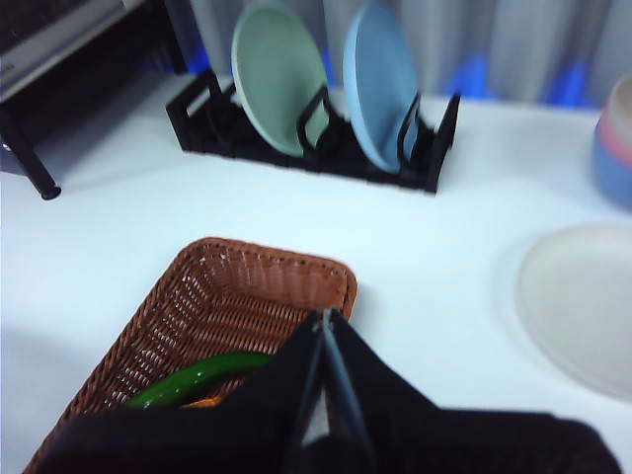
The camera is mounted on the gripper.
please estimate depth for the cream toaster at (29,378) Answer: I can't spot any cream toaster.
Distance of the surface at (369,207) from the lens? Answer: 23.3 in.
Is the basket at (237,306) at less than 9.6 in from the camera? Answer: nope
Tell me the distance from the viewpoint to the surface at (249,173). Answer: I'd say 26.1 in.
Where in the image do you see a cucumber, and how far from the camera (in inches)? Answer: (197,378), 15.4 in
